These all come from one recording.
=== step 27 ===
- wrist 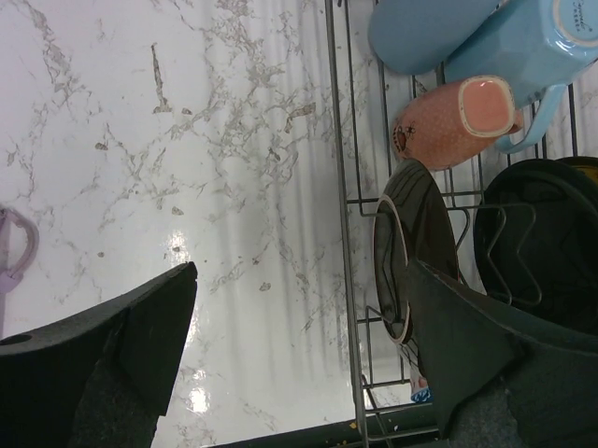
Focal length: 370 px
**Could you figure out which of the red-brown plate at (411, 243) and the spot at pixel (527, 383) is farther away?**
the red-brown plate at (411, 243)

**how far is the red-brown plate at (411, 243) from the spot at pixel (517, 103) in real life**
16.0 cm

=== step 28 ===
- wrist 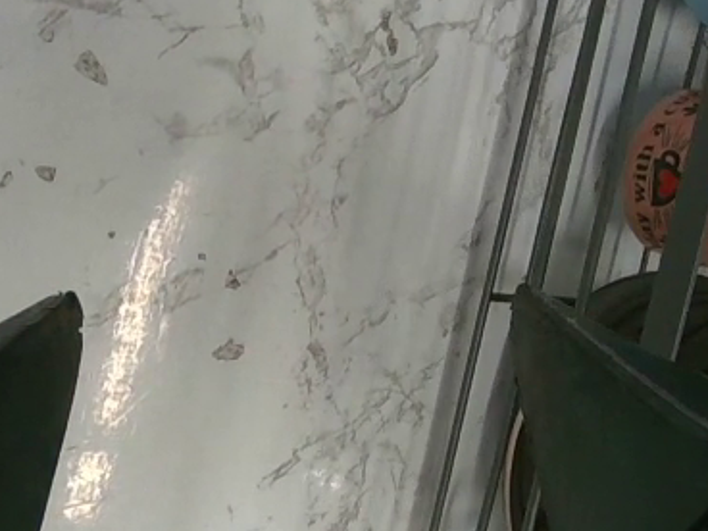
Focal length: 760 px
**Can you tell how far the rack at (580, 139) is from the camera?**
31.2 cm

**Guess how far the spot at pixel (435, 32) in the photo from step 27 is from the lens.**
26.8 cm

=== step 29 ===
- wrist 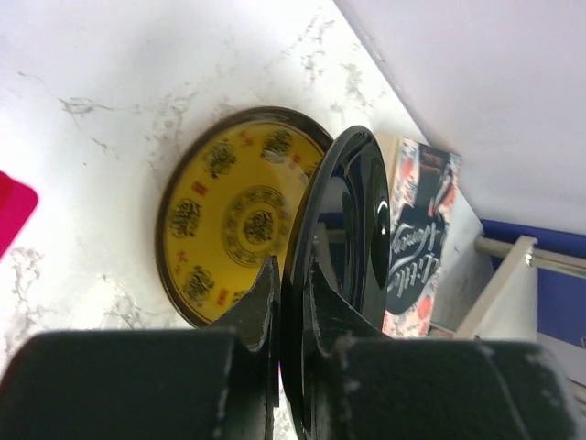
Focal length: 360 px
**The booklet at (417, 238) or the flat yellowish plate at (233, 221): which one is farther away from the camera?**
the booklet

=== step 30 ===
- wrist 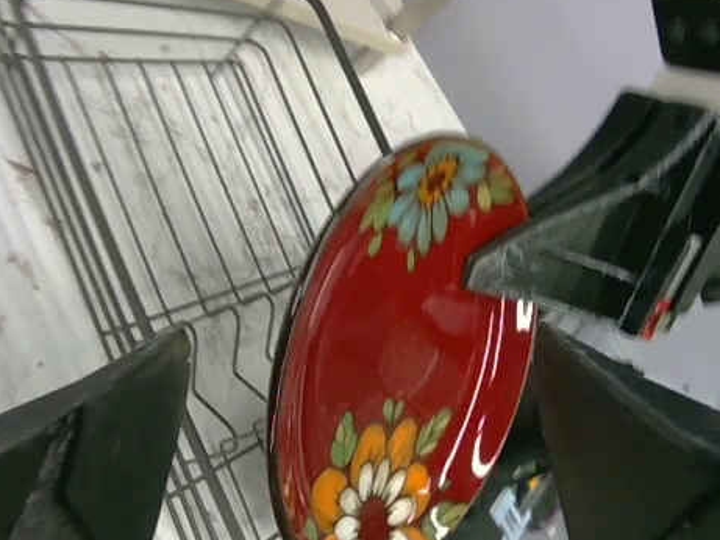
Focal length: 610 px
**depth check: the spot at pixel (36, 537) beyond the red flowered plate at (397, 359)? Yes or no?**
no

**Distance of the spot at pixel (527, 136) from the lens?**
77.4 cm

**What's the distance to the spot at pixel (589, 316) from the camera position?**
27.0 cm

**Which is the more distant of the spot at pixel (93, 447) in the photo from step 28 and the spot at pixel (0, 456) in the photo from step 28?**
the spot at pixel (93, 447) in the photo from step 28

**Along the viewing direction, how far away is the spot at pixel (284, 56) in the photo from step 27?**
34.0 cm

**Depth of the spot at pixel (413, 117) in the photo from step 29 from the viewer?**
34.0 cm

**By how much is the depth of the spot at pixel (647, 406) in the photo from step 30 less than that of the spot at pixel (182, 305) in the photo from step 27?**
3.9 cm

